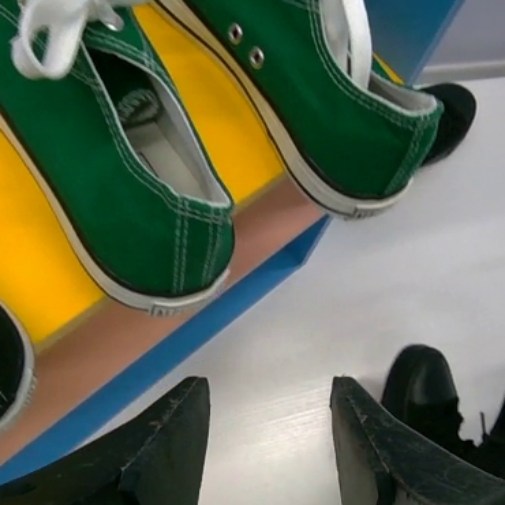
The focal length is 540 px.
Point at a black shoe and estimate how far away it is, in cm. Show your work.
Location: (460, 107)
Opposite edges: (448, 83), (450, 153)
Size in the image = √((450 − 448)² + (153 − 83)²) = 70 px
True size ≈ 8.6 cm
Depth = focal length × true size ÷ size in the image = 540 × 8.6 ÷ 70 = 66.3 cm
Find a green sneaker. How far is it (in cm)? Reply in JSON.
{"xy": [109, 142], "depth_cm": 21.0}
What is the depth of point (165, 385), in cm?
50.7
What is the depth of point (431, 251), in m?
0.62
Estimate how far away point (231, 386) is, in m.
0.52
